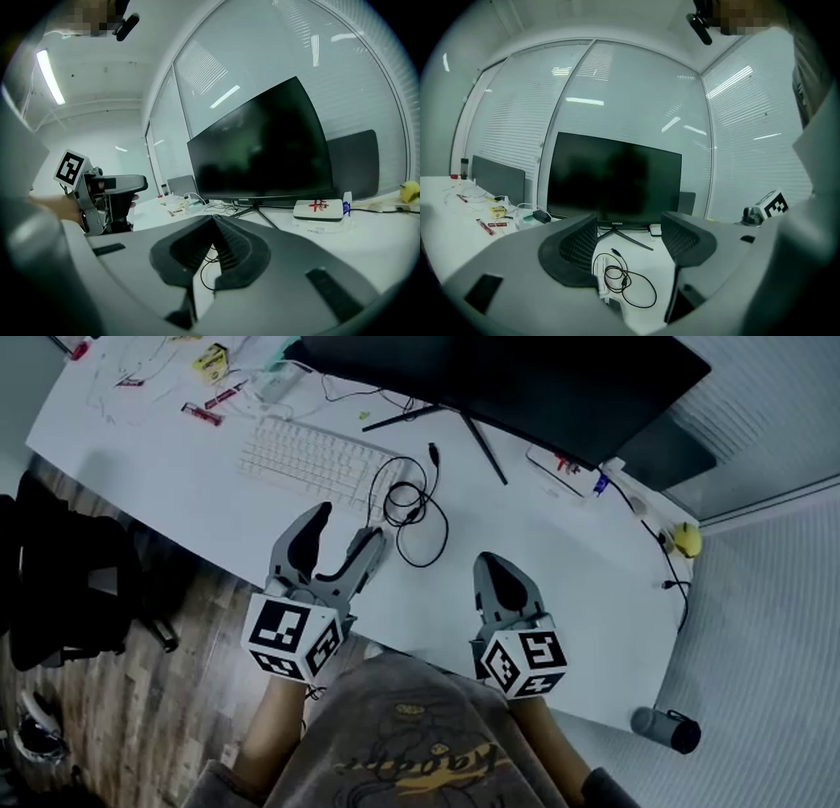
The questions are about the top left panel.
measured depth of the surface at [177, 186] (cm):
118
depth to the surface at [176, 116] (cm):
97
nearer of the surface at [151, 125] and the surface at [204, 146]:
surface at [204, 146]
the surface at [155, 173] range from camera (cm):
223
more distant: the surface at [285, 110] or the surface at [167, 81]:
surface at [167, 81]
